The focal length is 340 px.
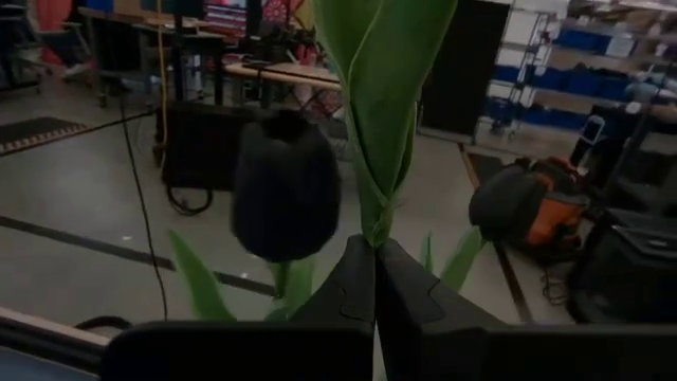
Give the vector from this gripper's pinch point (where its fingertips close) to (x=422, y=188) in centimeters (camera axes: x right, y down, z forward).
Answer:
(72.5, -5.2, 301.3)

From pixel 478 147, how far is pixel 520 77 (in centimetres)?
111.0

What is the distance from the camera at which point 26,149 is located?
269.1 centimetres

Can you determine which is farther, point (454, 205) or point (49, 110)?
point (49, 110)

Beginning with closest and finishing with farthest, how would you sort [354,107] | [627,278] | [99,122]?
[354,107], [627,278], [99,122]

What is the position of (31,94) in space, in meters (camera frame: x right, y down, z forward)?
(-3.448, -1.087, 3.781)

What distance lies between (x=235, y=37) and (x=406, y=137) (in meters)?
3.27

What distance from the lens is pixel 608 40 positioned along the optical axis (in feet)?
13.52

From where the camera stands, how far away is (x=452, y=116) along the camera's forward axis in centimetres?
488.4

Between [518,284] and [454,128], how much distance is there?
3.32 metres

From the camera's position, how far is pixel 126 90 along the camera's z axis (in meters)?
4.21

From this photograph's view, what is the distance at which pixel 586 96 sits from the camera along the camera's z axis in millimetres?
4422

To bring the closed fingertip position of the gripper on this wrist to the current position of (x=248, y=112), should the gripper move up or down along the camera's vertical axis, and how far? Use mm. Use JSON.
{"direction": "up", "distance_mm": 590}

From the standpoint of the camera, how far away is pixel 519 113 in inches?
188.52

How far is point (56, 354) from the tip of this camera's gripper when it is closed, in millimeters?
438

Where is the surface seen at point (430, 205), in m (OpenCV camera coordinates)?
(0.730, 0.109, 2.840)

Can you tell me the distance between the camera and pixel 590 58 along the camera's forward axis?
13.922 ft

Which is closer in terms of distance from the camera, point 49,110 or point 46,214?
point 46,214

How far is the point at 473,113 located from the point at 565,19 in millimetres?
1508

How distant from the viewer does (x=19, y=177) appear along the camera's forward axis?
7.592ft

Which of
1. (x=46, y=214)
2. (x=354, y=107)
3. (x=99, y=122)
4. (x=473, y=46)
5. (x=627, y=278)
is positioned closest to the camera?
(x=354, y=107)

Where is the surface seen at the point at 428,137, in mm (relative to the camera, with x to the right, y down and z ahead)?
(1229, -780, 4836)

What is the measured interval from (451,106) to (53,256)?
4.57 metres

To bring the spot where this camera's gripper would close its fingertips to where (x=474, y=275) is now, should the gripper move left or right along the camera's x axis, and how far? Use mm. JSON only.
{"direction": "right", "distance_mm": 790}

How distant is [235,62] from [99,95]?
92.31 inches

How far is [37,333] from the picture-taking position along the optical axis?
37.8 centimetres
